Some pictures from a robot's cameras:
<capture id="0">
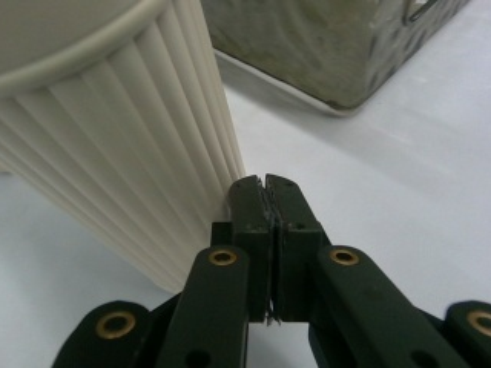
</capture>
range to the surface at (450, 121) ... 17 centimetres
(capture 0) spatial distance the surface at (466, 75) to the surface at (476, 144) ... 5 centimetres
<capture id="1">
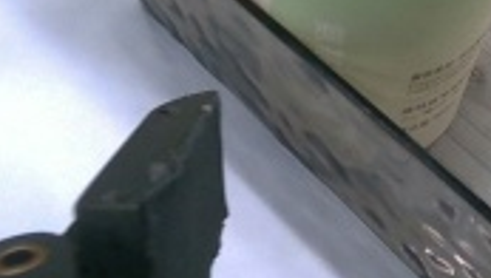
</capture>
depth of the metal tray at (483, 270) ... 16 centimetres
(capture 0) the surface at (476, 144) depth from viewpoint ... 16 centimetres
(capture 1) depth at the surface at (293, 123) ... 20 centimetres
